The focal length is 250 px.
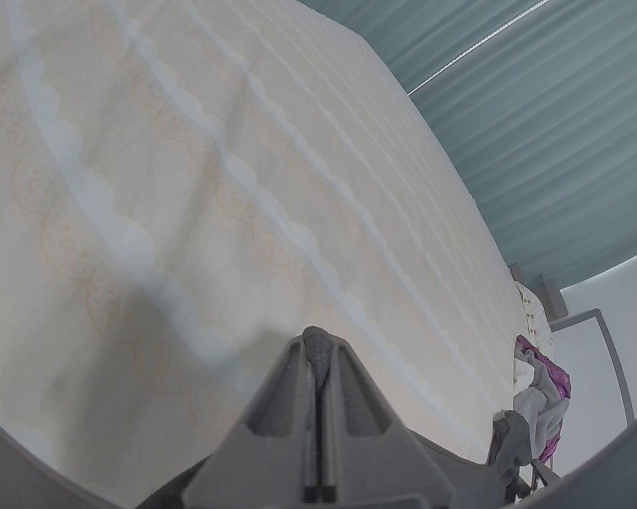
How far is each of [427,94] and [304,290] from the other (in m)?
1.430

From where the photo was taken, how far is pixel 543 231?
1.247 meters

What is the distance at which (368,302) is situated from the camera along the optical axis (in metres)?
0.183

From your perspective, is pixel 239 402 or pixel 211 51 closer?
pixel 239 402

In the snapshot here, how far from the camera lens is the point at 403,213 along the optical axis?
0.293 meters

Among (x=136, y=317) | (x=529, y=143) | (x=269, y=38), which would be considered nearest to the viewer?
(x=136, y=317)

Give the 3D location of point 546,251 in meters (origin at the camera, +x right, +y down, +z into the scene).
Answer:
(1.530, 0.042, 1.313)

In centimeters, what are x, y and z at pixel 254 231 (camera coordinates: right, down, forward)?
(-3.5, -1.2, 13.2)

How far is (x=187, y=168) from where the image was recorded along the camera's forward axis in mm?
112

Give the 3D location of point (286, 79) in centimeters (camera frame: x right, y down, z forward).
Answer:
(-3.4, -18.0, 21.7)

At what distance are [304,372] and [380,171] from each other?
0.270 m

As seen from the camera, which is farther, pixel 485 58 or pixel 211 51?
pixel 485 58

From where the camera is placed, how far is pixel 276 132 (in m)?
0.175

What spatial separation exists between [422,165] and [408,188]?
192 mm

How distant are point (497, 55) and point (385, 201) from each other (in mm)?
1366

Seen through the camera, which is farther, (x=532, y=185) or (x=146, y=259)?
(x=532, y=185)

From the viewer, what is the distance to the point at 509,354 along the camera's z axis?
19.73 inches

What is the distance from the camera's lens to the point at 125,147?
0.296 feet

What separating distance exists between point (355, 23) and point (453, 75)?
0.632m

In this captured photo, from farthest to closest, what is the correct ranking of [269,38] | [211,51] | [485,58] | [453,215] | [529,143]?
[529,143]
[485,58]
[453,215]
[269,38]
[211,51]

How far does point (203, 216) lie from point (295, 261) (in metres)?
0.058

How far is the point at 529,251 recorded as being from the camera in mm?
1370

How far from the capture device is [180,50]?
0.128 m
